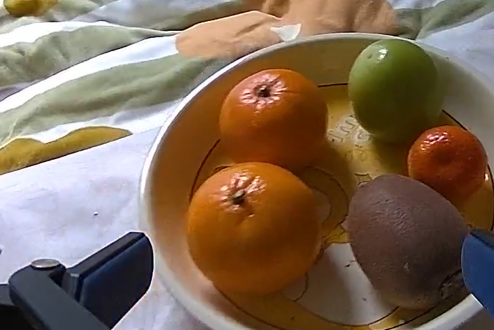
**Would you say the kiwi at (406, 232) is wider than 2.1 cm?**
Yep.

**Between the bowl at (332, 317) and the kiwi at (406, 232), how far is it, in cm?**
Around 5.5 cm.

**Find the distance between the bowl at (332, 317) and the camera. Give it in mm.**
Maybe 227 mm.

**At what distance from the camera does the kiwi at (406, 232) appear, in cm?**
Looks like 21.2 cm.

